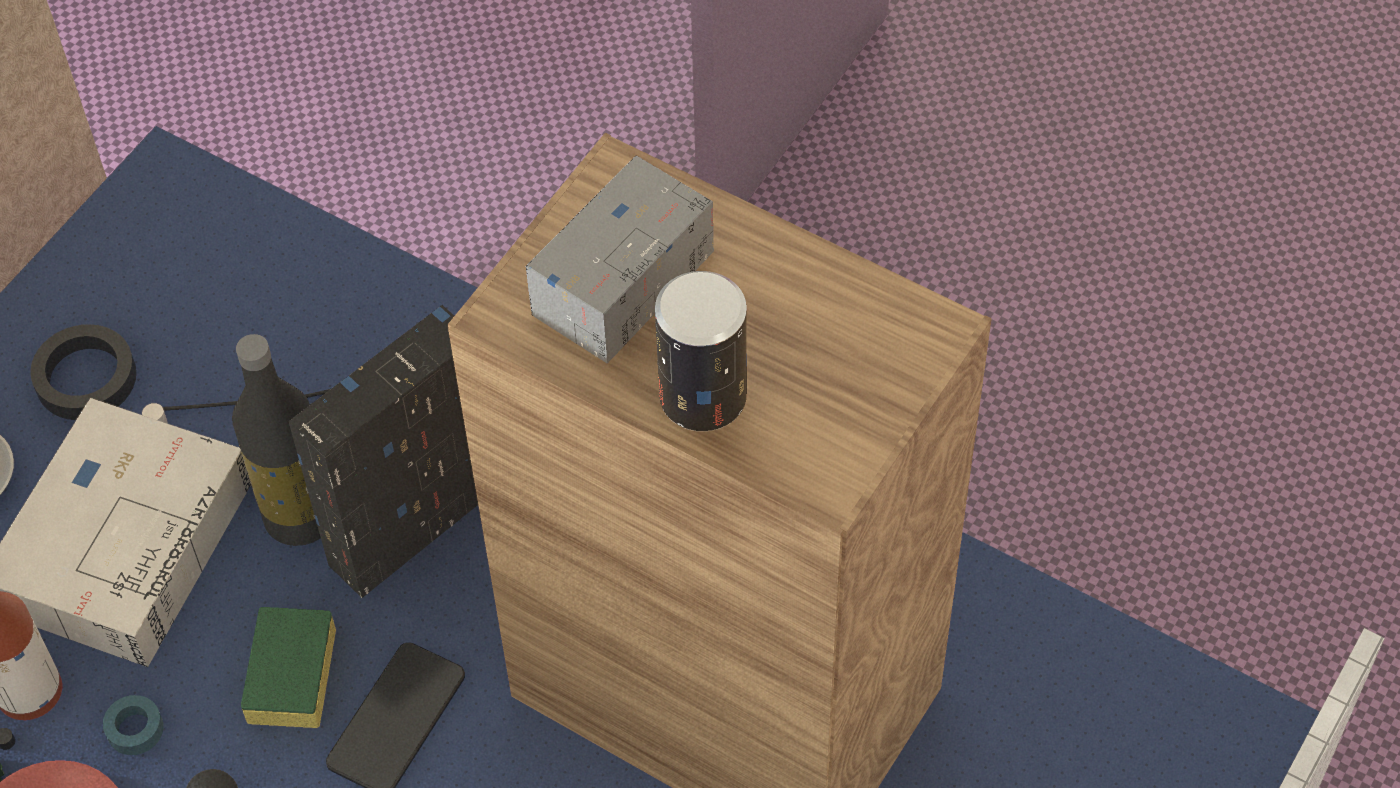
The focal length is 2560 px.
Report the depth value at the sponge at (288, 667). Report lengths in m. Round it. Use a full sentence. The sponge at (288, 667) appears at a camera distance of 2.5m.
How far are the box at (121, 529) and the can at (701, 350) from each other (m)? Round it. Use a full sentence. Measured in 3D, the distance from the box at (121, 529) to the can at (701, 350) is 0.9m.
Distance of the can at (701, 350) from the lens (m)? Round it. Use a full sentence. The can at (701, 350) is at a depth of 1.8m.
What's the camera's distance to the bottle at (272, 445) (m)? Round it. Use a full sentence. The distance from the camera to the bottle at (272, 445) comes out to 2.4m.
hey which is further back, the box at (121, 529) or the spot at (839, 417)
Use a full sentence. Comparing how far the box at (121, 529) and the spot at (839, 417) are from the camera, the farther is the box at (121, 529).
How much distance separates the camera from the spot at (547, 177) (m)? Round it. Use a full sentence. From the viewpoint of this photo, the spot at (547, 177) is 3.9m away.
